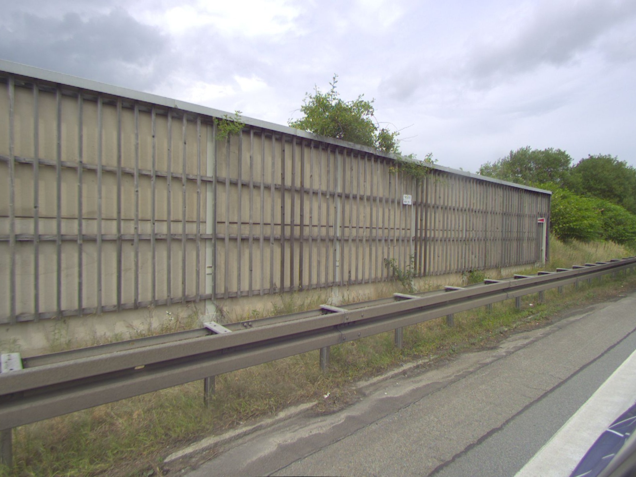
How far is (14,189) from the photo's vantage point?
12.7 ft

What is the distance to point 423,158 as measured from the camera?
871cm

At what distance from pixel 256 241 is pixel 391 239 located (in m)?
3.27

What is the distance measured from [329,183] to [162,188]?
9.50 feet

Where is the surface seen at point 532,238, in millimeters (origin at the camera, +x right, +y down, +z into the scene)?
(7360, -5, 13851)

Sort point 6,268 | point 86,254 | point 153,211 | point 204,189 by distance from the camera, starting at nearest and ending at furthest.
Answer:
point 6,268
point 86,254
point 153,211
point 204,189

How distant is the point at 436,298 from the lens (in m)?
8.06

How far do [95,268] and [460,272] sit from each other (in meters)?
8.64

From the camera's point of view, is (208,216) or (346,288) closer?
(208,216)

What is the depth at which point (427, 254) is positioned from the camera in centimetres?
912

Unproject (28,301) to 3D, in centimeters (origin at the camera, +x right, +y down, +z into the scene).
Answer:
(-299, 62, 397)

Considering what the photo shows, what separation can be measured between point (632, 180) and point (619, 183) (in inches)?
102

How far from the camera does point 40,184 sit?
404cm

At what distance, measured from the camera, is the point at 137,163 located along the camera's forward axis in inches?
183

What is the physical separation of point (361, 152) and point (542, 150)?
3570 cm

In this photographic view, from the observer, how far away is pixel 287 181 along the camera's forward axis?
6.30 m

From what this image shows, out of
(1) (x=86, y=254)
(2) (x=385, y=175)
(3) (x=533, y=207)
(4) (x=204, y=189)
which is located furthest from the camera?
(3) (x=533, y=207)

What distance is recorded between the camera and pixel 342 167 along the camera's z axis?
7132 mm

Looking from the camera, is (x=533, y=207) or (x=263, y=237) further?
(x=533, y=207)

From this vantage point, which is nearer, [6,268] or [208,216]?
[6,268]

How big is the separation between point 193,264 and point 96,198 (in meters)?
1.42

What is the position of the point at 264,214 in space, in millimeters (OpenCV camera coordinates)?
(-831, -352, 6012)

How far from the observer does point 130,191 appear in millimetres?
4669
